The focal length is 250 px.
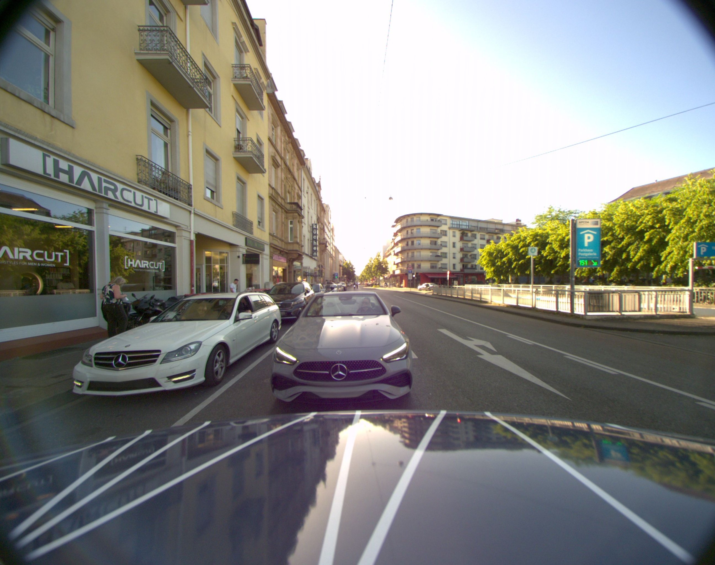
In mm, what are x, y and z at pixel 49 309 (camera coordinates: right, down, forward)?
(-7032, 541, 5704)

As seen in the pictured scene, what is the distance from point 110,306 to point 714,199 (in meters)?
25.8

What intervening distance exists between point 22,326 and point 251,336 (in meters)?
4.75

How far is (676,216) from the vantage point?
15.3m

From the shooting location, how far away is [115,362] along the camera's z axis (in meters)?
3.25

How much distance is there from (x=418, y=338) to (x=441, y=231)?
6095 cm

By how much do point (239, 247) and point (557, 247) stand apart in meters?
27.8

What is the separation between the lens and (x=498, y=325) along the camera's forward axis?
31.1 ft

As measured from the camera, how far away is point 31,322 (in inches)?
210

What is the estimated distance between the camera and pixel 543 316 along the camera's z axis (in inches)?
446

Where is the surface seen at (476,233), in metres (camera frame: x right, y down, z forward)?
(32.06, -14.11, 68.62)

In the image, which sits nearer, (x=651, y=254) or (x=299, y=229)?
(x=651, y=254)

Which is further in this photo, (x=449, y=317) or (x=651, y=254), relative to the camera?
(x=651, y=254)

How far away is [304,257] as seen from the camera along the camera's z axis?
103 ft

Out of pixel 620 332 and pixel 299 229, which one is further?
pixel 299 229

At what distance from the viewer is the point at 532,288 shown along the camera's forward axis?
2810 cm

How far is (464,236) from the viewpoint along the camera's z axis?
64541 millimetres

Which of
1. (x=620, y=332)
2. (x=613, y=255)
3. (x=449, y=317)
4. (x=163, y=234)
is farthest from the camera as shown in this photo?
(x=613, y=255)

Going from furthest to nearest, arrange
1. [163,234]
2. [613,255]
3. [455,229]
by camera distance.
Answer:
1. [455,229]
2. [613,255]
3. [163,234]

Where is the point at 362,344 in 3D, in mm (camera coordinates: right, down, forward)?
(43, 764, 3233)

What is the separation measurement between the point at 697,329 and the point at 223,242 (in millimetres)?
18336

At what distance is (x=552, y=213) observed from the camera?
42213mm

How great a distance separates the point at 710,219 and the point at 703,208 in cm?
179
